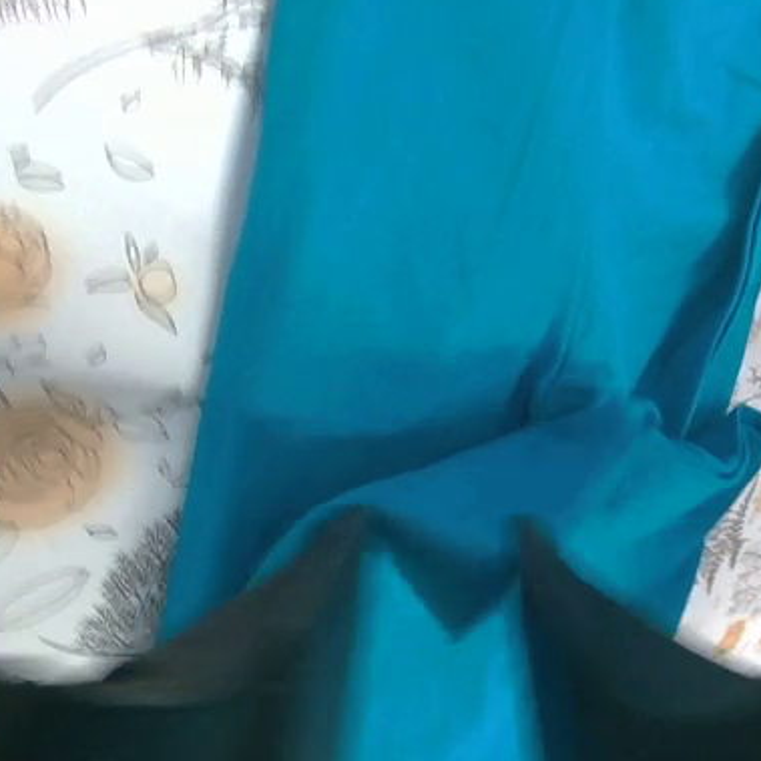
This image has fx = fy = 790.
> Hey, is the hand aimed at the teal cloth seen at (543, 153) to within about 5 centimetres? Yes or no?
yes
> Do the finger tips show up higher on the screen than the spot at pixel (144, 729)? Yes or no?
yes
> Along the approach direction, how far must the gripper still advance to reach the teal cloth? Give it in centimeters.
9.1 centimetres
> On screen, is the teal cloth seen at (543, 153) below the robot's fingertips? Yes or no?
no
